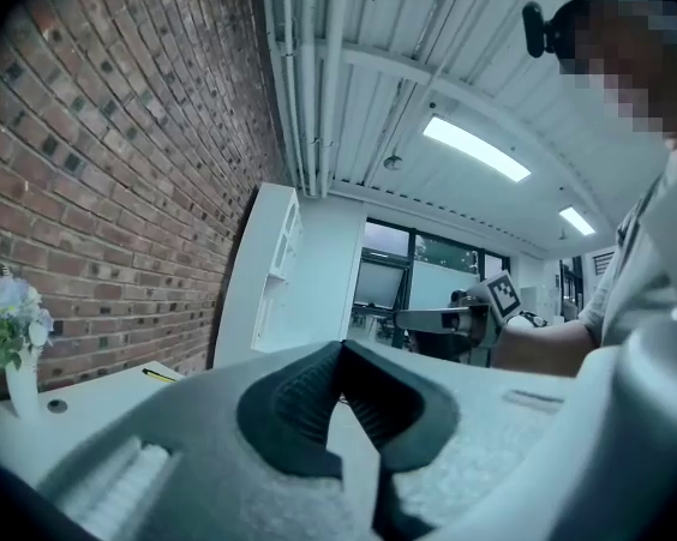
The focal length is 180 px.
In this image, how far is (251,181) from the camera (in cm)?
116.3

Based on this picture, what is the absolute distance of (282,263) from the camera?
1407 mm

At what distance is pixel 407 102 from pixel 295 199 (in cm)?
134.7

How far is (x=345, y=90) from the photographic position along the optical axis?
1.176 meters

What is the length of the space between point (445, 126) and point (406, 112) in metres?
0.523

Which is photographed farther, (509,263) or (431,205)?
(509,263)

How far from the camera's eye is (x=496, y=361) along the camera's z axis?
8.00 inches

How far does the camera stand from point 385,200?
8.717 feet

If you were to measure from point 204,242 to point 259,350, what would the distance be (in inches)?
28.46

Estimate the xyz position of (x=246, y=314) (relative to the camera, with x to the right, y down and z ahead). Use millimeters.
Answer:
(-584, 289, 1083)

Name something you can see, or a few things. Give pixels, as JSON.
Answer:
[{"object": "utility knife", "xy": [157, 374]}]

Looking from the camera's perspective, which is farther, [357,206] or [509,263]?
[509,263]

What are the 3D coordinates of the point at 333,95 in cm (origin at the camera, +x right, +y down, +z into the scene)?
(-4.5, -121.3, 93.6)

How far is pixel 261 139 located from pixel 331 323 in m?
2.150

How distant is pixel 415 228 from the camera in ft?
9.905

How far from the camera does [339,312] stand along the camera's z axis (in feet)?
7.896

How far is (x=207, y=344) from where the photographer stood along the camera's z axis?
1.026 meters
